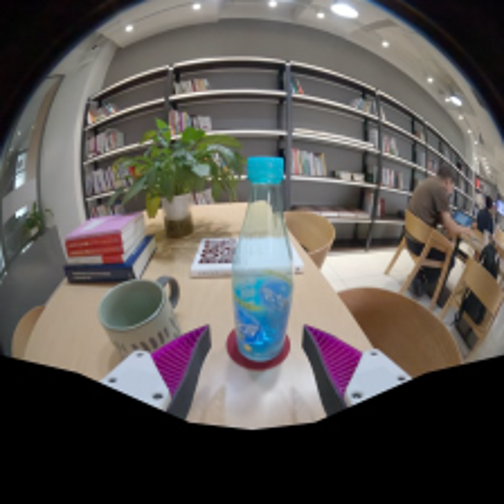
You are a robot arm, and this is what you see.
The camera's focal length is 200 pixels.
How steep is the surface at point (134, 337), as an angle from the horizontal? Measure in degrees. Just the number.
87
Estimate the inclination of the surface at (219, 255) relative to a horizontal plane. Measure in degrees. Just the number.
1
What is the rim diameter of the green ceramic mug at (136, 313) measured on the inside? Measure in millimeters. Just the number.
89
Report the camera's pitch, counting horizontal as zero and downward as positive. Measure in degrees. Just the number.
27
